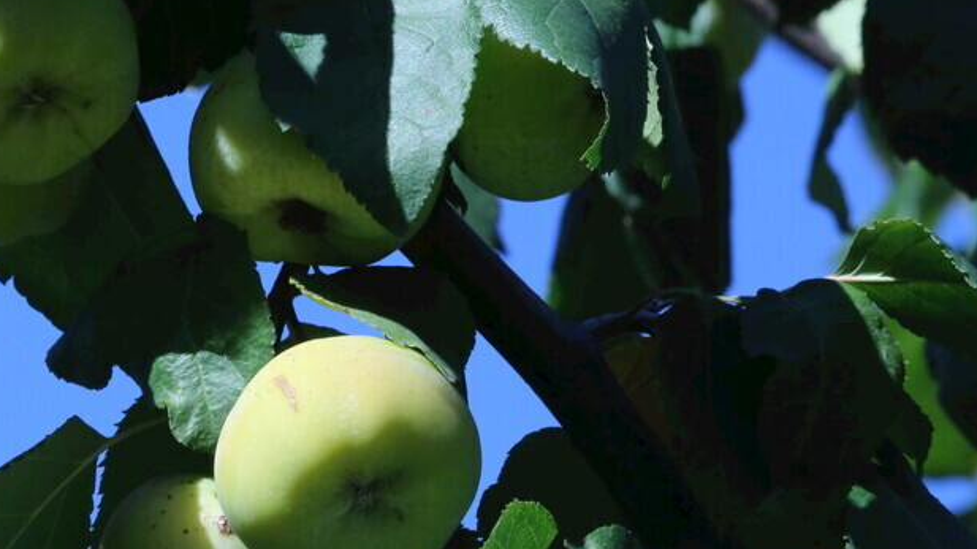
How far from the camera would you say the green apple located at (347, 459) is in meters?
0.557 m
